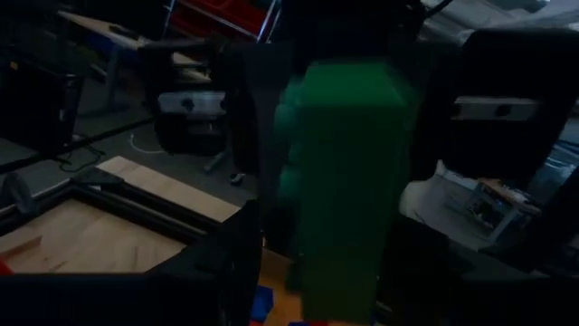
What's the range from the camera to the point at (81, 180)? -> about 19.6 inches
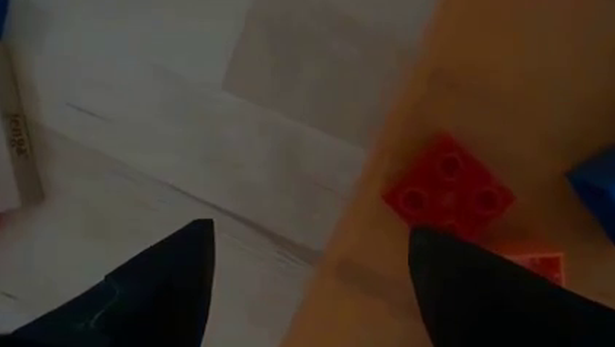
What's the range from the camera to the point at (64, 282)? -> about 8.5 inches
